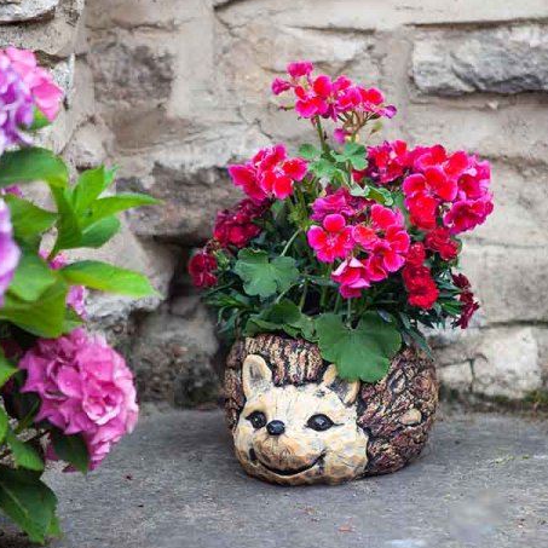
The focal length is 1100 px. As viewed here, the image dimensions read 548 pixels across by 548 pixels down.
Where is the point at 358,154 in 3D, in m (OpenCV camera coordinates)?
(0.17, -0.24, 2.23)

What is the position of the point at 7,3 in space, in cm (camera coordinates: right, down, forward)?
(-51, -52, 211)

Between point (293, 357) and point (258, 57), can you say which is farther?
point (258, 57)

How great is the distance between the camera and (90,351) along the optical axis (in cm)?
166

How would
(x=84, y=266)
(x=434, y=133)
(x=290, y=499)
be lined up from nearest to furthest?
(x=84, y=266) < (x=290, y=499) < (x=434, y=133)

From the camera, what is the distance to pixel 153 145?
273cm

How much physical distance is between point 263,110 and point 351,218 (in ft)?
2.04

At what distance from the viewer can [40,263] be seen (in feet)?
4.89

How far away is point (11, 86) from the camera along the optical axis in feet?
4.88

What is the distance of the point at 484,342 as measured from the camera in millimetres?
2683

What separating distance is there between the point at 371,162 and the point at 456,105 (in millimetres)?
421

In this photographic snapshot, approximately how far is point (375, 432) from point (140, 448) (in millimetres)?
573

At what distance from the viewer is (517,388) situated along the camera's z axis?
268 cm

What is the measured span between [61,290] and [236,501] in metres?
0.73

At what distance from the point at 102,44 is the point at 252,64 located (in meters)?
0.38

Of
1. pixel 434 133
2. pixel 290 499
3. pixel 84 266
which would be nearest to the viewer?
pixel 84 266

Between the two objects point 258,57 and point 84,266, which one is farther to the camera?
point 258,57

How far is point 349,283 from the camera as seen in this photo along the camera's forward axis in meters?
2.08

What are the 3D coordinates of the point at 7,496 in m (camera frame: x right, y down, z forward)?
(-0.41, 0.34, 1.69)

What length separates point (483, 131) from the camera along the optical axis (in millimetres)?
2640

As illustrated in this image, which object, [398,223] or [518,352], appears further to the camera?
[518,352]

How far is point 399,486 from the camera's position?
213 cm

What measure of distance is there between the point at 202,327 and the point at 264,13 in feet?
2.57
